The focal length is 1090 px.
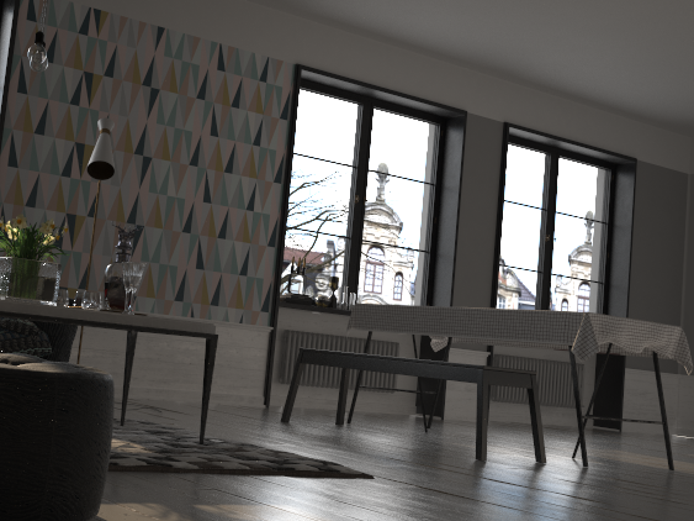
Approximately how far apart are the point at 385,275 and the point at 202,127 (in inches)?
1658

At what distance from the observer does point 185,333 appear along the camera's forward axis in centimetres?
434

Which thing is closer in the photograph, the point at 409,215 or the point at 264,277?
the point at 264,277

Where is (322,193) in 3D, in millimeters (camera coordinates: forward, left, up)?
(47647, 1092, 2939)

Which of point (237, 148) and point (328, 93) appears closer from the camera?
point (237, 148)

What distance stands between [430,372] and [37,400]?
149 inches

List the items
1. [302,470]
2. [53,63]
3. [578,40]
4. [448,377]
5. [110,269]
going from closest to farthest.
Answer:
[302,470] → [110,269] → [448,377] → [53,63] → [578,40]

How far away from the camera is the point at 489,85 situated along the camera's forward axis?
9714 mm

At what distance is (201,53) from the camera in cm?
784

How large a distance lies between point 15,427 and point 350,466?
2.46 meters

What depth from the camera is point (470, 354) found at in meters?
9.50

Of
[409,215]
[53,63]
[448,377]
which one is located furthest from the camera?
[409,215]

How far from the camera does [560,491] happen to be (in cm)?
434

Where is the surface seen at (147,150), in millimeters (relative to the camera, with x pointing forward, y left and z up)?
(7555, 1403, 776)

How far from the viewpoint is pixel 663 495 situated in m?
4.68

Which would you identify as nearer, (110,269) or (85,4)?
(110,269)

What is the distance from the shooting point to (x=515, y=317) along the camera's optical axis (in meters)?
6.16

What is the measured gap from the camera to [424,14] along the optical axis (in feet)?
26.6

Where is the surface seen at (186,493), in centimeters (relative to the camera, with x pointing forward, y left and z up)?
(311, 46, -66)

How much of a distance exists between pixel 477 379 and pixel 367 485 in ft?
5.99

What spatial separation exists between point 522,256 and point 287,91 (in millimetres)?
48034

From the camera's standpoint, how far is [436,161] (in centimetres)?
957

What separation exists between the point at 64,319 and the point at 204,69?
4168 mm
